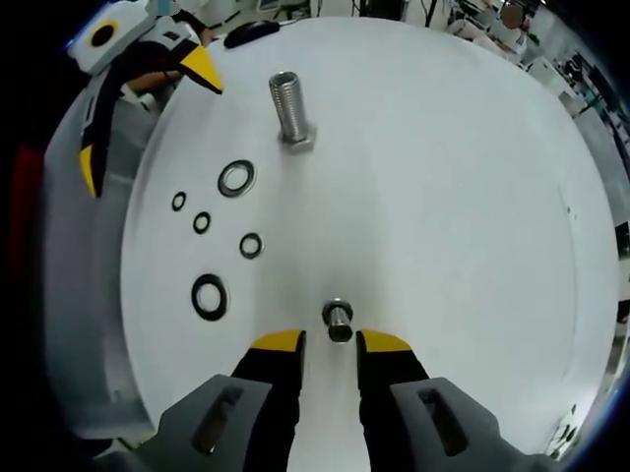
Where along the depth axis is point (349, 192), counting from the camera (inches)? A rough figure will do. 6
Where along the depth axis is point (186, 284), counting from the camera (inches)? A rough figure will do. 6
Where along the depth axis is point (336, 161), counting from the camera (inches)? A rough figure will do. 6
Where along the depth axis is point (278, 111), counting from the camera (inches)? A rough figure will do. 5
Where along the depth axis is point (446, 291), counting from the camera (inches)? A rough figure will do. 5
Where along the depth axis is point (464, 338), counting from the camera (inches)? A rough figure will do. 5
